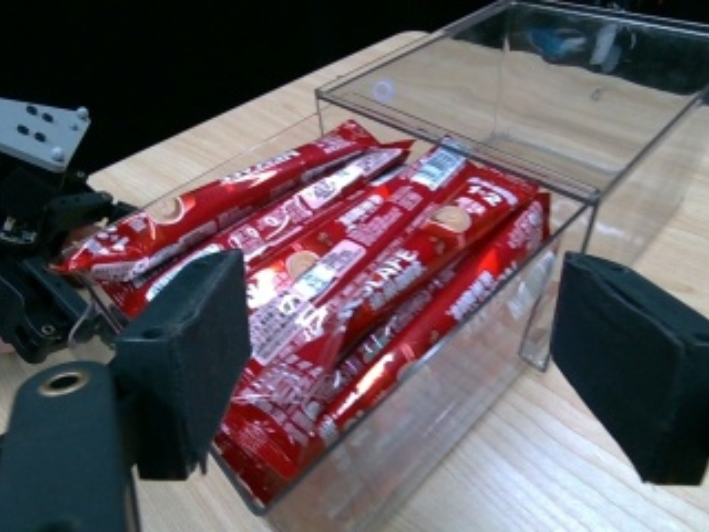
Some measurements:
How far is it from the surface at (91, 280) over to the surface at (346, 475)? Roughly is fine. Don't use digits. one hundred sixteen millimetres
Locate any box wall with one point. (466, 400)
